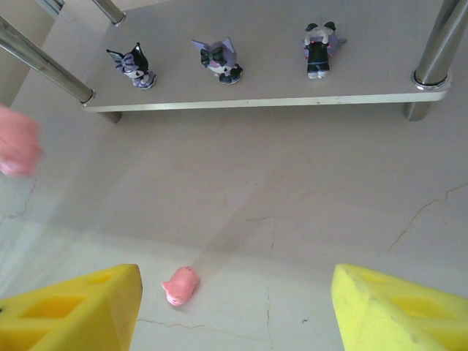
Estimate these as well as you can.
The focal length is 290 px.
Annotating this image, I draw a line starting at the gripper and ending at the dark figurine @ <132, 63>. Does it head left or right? Left
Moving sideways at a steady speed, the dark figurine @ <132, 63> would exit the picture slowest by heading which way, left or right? Right
